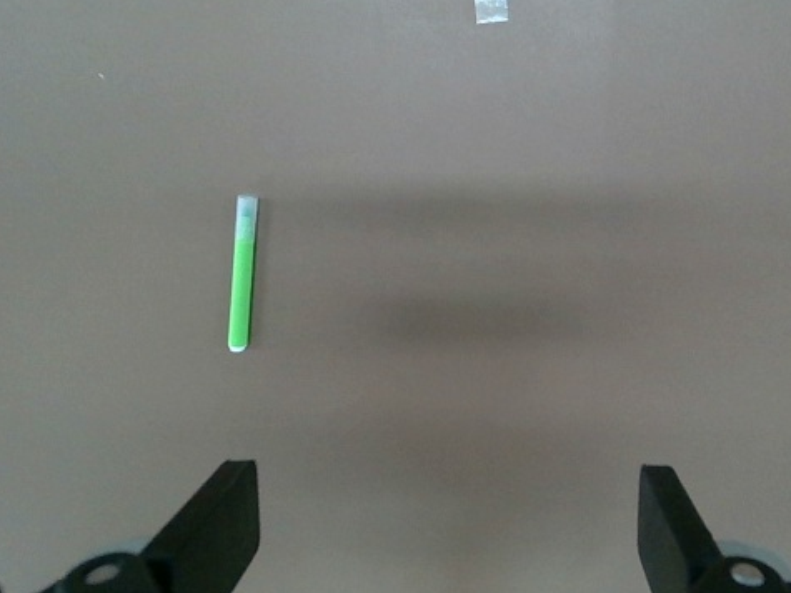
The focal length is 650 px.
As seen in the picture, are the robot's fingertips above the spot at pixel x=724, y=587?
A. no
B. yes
B. yes
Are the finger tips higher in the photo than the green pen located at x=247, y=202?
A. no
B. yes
A. no
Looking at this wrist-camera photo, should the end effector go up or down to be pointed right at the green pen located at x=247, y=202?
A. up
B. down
A. up
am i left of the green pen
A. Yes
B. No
B. No
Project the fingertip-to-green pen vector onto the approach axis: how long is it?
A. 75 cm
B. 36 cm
B. 36 cm
